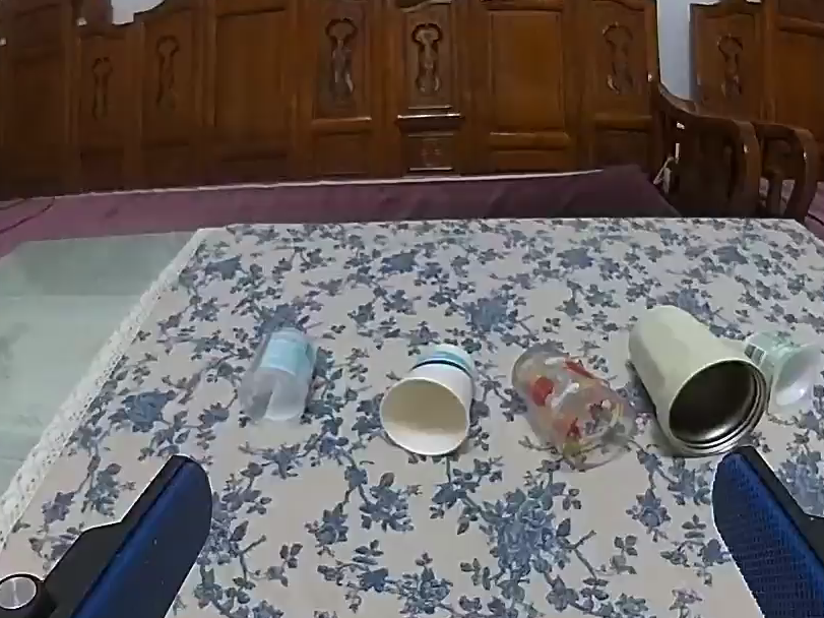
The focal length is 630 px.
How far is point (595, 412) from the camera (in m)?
0.51
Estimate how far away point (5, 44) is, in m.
1.43
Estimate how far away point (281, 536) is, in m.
0.41
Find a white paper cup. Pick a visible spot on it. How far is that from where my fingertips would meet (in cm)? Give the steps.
Where the fingertips would meet: pixel (462, 444), depth ≈ 13.1 cm
White paper cup: pixel (428, 405), depth ≈ 47.5 cm
Forward = object depth − fingertip depth = 47.5 − 13.1 = 34.4 cm
Right of the fingertips ≈ -2.7 cm
Down from the fingertips ≈ 6.1 cm
Total distance = √(forward² + right² + down²) = √(34.4² + (-2.7)² + 6.1²) = 35.0 cm
